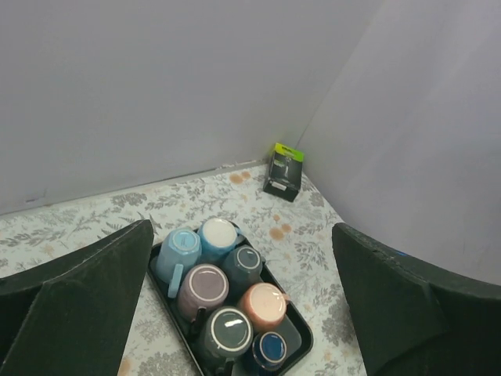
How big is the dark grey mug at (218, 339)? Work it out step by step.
Physical span ≈ 10.3 cm
Endpoints: (200, 354), (247, 318)
Span in pixels = sqrt((247 - 200)^2 + (354 - 318)^2) = 59 px
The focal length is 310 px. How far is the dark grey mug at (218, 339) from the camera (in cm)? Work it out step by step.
Distance = focal length * physical span / span in pixels = 310 * 10.3 / 59 = 54.1 cm
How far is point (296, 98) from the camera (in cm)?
87.2
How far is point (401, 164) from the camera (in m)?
0.792
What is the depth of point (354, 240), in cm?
12.1
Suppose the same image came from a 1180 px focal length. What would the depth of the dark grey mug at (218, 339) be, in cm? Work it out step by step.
Distance = focal length * physical span / span in pixels = 1180 * 10.3 / 59 = 206.0 cm
